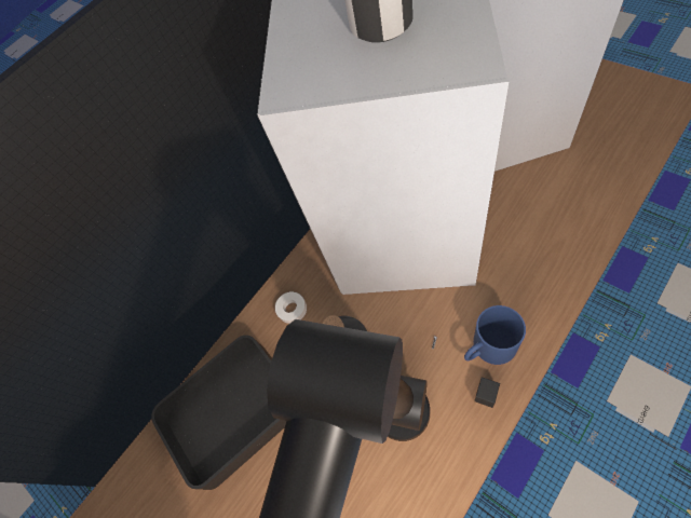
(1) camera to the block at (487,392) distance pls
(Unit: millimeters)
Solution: 843 millimeters
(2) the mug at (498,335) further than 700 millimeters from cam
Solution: yep
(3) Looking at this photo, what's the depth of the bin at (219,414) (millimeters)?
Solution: 959 millimeters
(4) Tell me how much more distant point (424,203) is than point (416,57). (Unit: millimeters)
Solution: 164 millimeters
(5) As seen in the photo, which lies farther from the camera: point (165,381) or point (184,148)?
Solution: point (165,381)
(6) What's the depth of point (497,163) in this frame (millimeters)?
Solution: 1093 millimeters
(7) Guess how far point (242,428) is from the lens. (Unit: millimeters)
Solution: 937 millimeters
